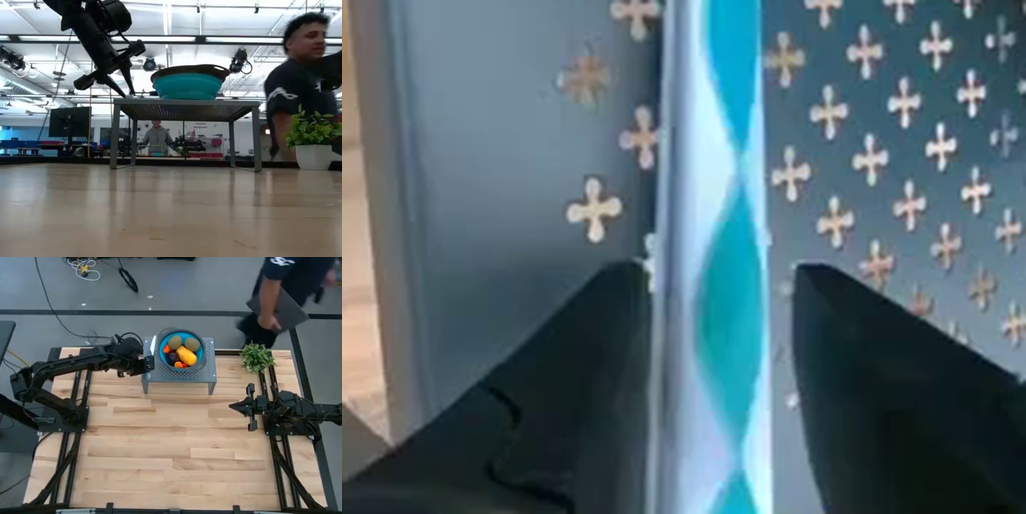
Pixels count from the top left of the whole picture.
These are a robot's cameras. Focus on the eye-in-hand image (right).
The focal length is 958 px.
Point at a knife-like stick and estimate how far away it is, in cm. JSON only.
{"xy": [715, 169], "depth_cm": 11.4}
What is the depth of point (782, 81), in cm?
13.0
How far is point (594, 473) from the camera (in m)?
0.066
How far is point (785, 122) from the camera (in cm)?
13.1
